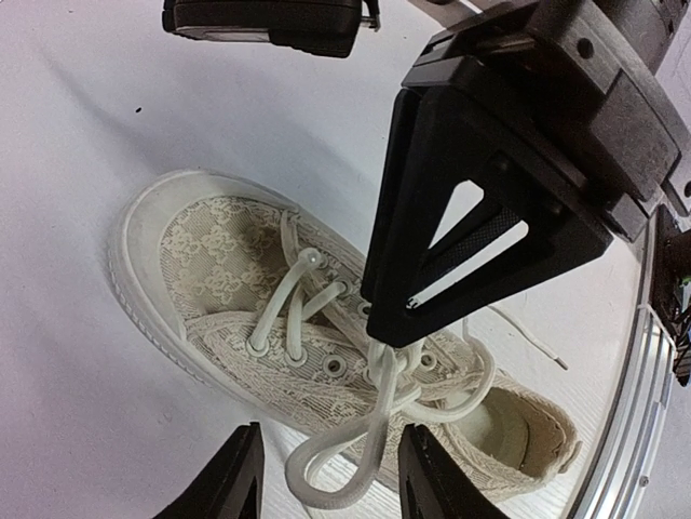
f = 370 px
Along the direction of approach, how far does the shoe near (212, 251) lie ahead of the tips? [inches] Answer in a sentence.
The fingertips would draw even with the shoe near (212, 251) after a forward move of 3.1 inches.
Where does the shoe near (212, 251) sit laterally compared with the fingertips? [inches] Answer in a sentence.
The lateral move that lines the hand up with the shoe near (212, 251) is 2.2 inches left.
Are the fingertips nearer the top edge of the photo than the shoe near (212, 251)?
No.
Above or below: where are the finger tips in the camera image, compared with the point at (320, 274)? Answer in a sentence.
The finger tips appear below the point at (320, 274) in the camera image.
